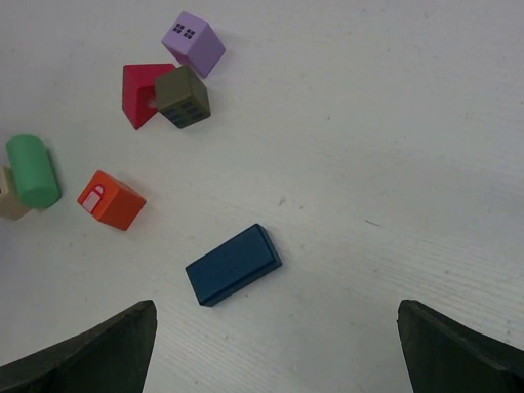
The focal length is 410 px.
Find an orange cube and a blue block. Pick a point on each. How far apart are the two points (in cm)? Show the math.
Orange cube: pixel (109, 199), depth ~ 28.5 cm
Blue block: pixel (241, 261), depth ~ 25.6 cm
Difference across the image ~ 10.6 cm
Depth difference = 28.5 - 25.6 = 2.9 cm
Distance = sqrt(difference across the image**2 + depth difference**2) = sqrt(10.6**2 + 2.9**2) = 11.0 cm
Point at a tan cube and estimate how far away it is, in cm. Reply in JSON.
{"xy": [0, 199], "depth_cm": 32.5}
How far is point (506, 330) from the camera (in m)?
0.209
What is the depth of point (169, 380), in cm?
27.0
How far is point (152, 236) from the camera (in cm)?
30.1
